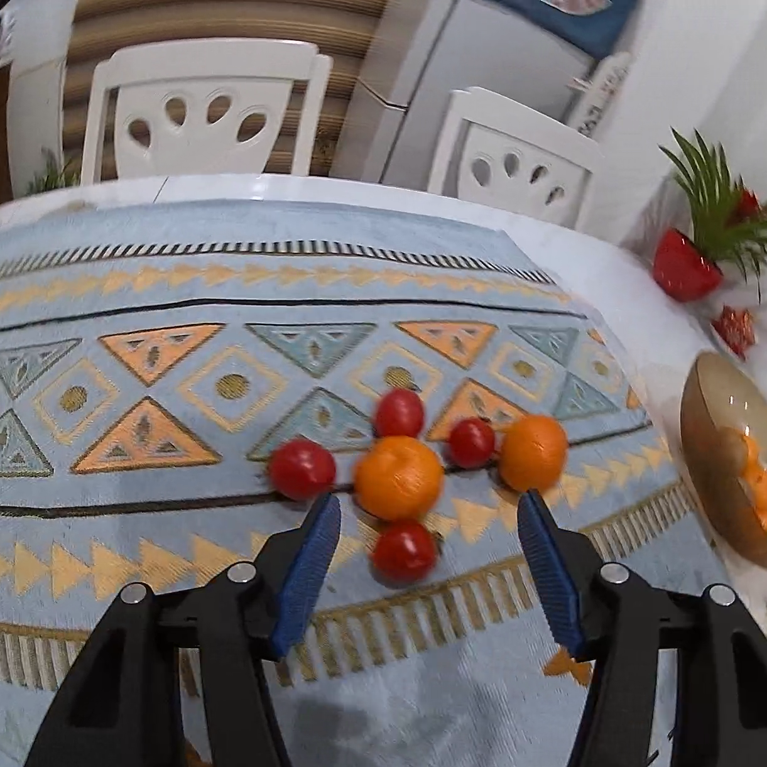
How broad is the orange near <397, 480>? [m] 0.041 m.
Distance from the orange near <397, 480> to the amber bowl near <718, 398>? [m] 0.423 m.
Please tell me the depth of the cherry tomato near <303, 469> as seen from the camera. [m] 0.163 m.
